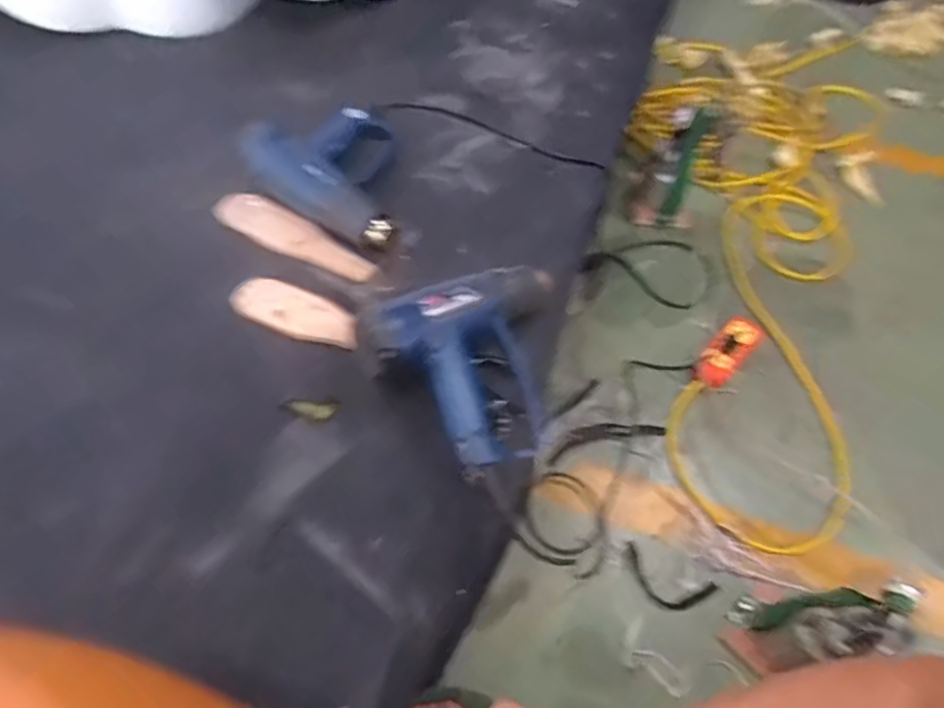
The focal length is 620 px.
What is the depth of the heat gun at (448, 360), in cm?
64.7
